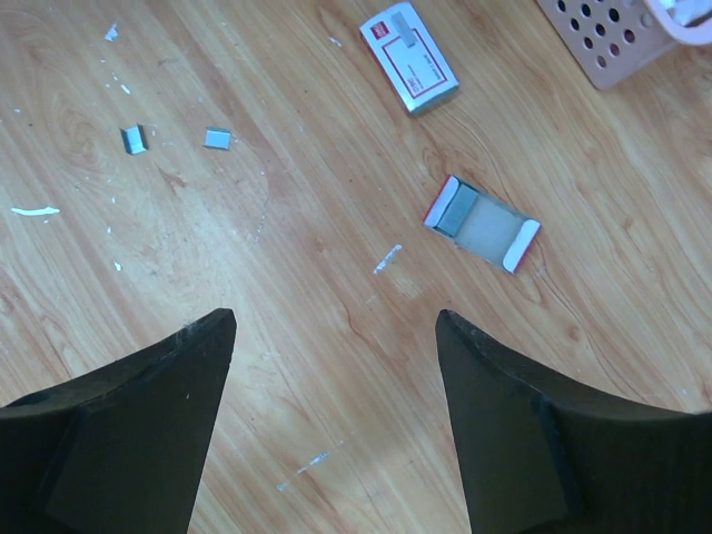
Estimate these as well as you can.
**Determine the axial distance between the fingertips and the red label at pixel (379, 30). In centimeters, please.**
22.5

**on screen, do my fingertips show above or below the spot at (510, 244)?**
below

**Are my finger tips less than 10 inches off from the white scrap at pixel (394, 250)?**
yes

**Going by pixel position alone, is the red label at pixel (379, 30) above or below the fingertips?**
above

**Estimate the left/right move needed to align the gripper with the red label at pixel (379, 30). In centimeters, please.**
right 2.5

